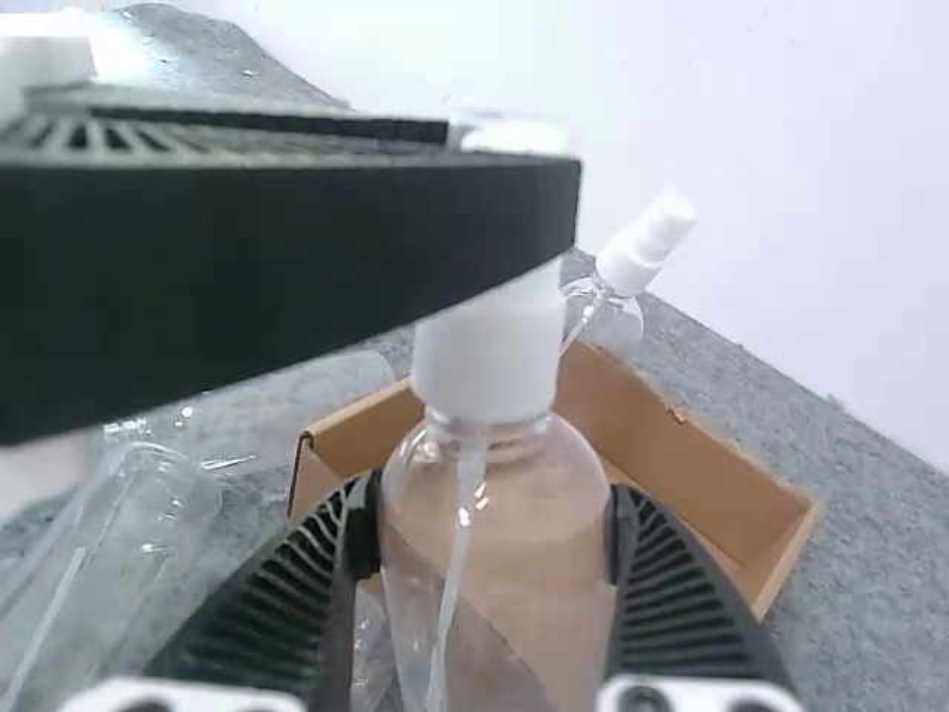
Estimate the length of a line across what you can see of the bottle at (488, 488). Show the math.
Physical size ≈ 4.0 cm
Edge pixels: (381, 493), (606, 484)
Size in pixels = √((606 − 381)² + (493 − 484)²) = 225 px
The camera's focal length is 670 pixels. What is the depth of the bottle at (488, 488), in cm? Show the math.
Depth = focal length × physical size / size in pixels = 670 × 4.0 / 225 = 11.9 cm
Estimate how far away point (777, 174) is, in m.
0.435
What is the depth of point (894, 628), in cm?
32.3
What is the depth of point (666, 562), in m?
0.103
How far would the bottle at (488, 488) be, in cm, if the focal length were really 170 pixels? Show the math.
Depth = focal length × physical size / size in pixels = 170 × 4.0 / 225 = 3.0 cm
